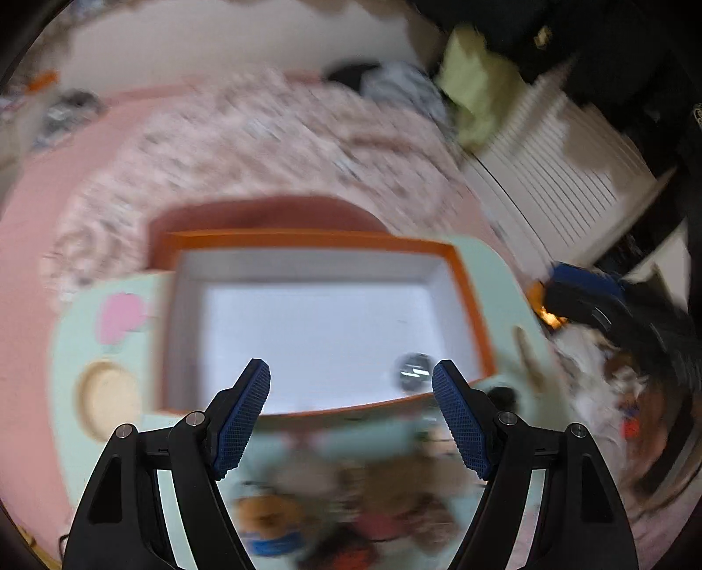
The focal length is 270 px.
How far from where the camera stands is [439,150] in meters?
0.84

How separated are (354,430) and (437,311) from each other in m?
0.15

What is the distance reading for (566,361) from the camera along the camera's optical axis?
576 millimetres

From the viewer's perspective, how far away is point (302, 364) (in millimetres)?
223

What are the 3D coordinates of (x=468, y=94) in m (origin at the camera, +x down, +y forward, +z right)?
(-0.724, 0.710, 0.433)

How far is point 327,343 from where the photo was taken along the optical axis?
238 millimetres

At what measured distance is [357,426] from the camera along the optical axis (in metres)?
0.21

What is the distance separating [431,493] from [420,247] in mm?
226

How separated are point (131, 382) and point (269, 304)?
0.15 meters

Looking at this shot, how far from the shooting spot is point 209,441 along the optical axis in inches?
2.47

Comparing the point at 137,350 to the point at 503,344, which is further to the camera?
the point at 503,344

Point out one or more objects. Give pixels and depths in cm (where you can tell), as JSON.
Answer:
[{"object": "mint table", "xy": [77, 333]}, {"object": "brown-and-blue plush", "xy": [272, 526]}, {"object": "dark red pillow", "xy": [263, 214], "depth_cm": 29.7}]

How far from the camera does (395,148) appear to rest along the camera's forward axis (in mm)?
795

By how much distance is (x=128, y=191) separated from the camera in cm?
40.5

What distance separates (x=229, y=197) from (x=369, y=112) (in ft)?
2.25

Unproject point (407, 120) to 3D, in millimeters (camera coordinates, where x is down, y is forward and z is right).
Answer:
(-672, 880, 225)

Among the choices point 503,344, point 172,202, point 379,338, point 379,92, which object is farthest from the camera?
point 379,92

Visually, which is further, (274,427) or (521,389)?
(521,389)
